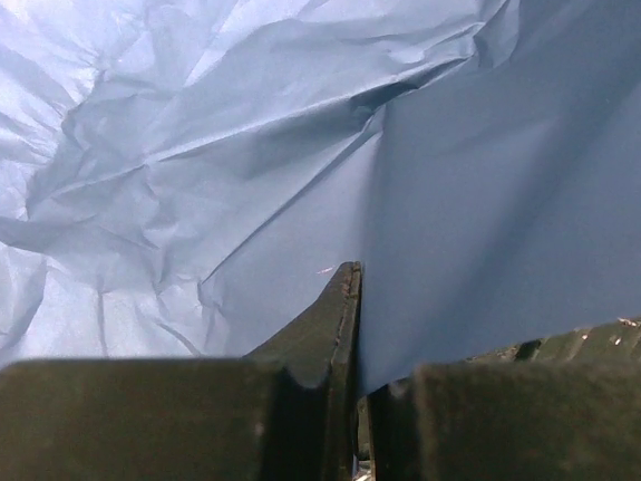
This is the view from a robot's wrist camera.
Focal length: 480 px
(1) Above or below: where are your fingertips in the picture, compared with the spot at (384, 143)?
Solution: below
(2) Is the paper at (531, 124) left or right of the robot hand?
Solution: right
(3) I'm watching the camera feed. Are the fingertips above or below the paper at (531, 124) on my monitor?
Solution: below
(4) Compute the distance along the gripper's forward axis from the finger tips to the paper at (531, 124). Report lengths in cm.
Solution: 4.9 cm
